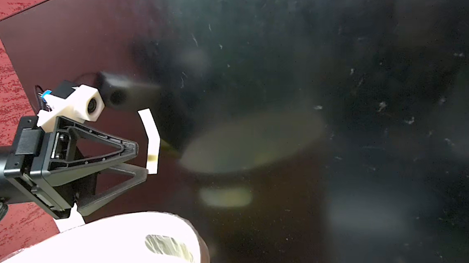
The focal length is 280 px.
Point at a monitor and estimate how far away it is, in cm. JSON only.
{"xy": [342, 84], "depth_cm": 22.5}
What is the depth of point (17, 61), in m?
0.396
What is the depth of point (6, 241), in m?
0.671
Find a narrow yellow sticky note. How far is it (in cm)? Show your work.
Location: (151, 141)
Opposite edges: (146, 109), (156, 173)
Size in pixels = sqrt((156 - 146)^2 + (173 - 109)^2) = 65 px
True size ≈ 7.4 cm
Distance = focal length * true size / size in pixels = 280 * 7.4 / 65 = 31.9 cm
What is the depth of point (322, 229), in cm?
28.9
